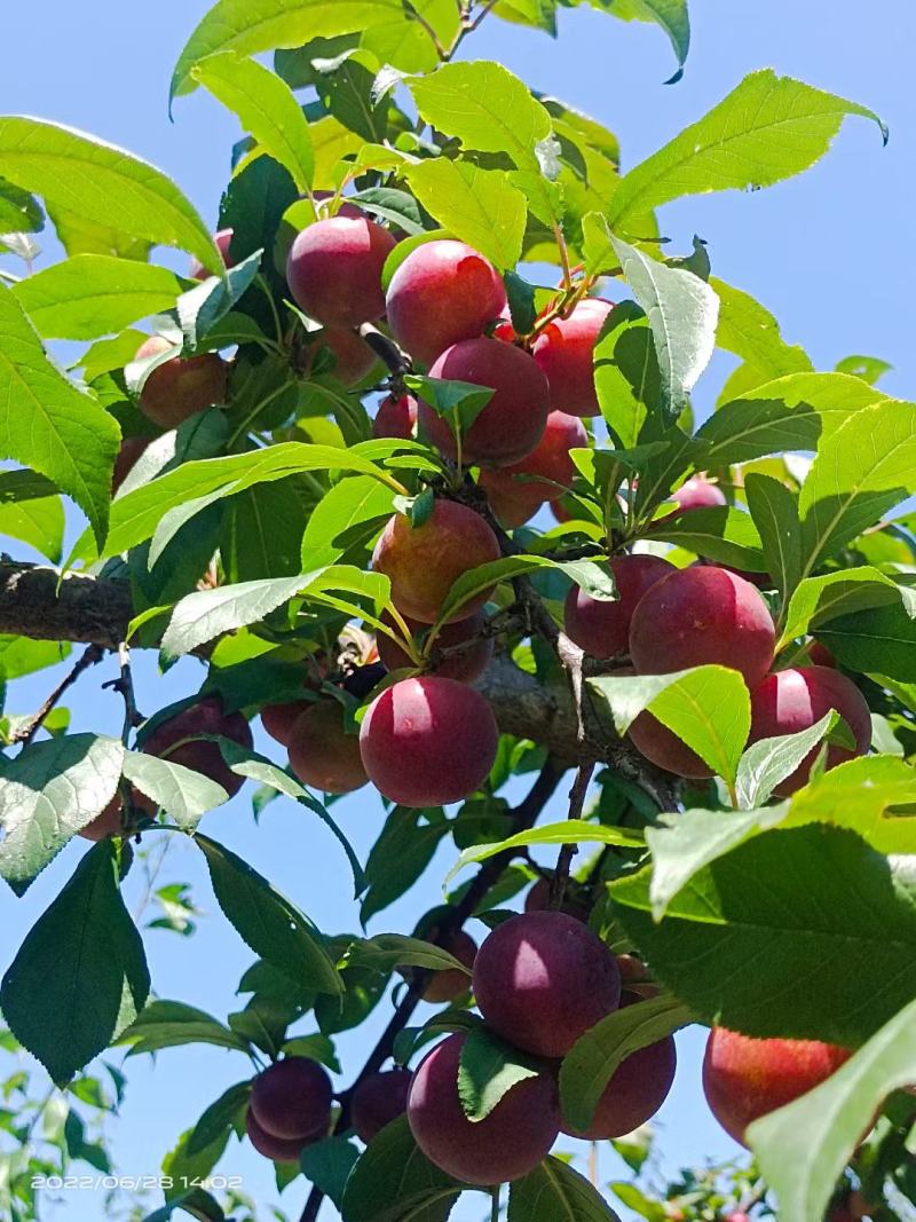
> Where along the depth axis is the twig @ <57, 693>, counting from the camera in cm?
61.3 centimeters
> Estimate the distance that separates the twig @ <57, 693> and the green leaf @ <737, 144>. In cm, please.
29.0 centimeters
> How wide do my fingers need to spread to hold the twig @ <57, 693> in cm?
0.3 centimeters
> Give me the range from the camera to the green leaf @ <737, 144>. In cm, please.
50.2 centimeters
